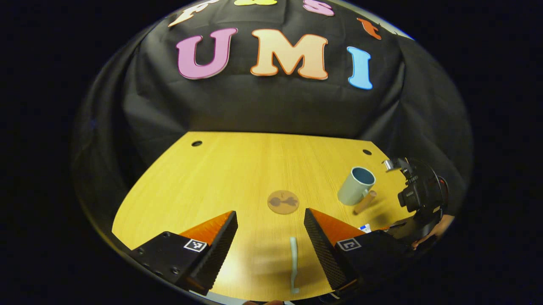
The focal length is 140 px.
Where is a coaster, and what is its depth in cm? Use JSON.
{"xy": [283, 202], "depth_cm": 31.9}
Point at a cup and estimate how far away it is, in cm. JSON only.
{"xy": [356, 185], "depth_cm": 26.7}
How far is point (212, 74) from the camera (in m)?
0.450
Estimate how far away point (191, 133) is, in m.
0.643
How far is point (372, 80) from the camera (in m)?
0.504
